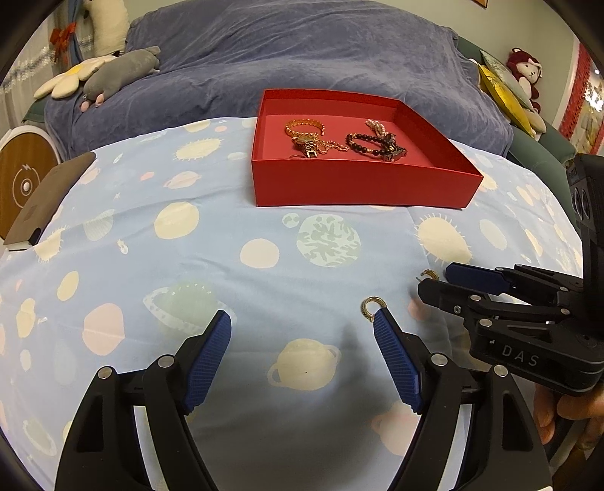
Can you tell how far pixel (447,273) is from the camera?
Answer: roughly 17.2 centimetres
Relative to the camera, is pixel (225,296) nearer than pixel (293,454)?
Answer: no
Say whether pixel (275,189) sits closer to the lens than pixel (345,367) does.
Answer: no
At what distance from the camera does pixel (228,335) appear?
Answer: roughly 11.4 centimetres
